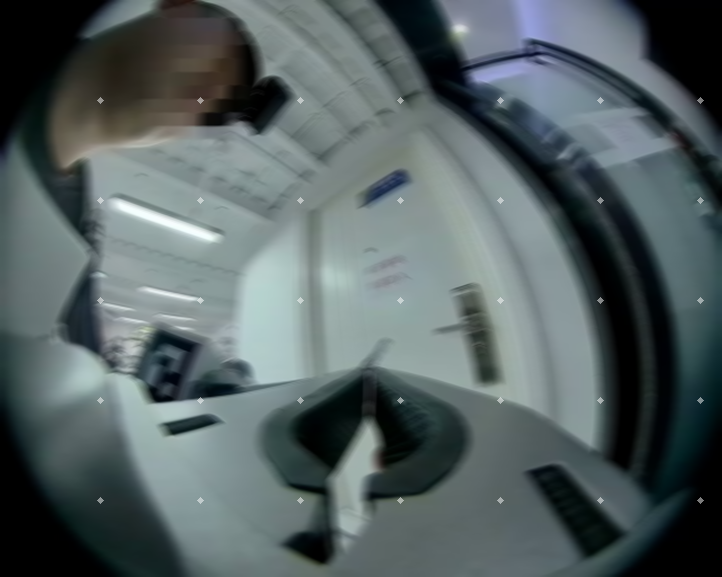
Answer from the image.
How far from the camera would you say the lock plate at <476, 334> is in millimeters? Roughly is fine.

465

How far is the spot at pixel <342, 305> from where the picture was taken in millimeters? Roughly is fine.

825

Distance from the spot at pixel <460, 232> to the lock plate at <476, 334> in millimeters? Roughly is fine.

352

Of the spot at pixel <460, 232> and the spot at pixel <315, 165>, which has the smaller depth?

spot at pixel <460, 232>

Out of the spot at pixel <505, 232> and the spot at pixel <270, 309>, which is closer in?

spot at pixel <505, 232>

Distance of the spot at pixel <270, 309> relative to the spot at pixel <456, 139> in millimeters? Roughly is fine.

1592

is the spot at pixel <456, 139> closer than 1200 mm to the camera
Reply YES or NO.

YES

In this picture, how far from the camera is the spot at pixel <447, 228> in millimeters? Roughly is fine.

602

